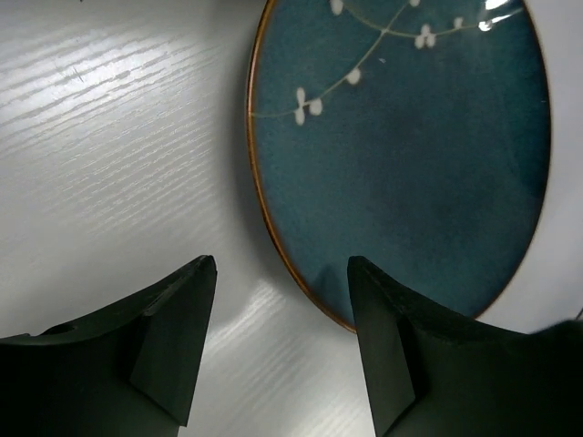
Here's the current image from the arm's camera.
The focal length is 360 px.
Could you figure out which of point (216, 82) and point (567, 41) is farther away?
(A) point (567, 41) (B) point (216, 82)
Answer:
(A)
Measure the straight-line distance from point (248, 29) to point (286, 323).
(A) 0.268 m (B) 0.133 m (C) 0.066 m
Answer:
(B)
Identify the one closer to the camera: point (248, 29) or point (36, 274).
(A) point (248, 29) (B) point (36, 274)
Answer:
(B)
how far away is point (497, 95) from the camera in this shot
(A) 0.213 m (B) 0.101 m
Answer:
(A)
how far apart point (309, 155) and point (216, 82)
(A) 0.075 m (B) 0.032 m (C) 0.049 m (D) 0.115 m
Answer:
(C)
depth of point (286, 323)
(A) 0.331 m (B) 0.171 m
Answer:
(B)
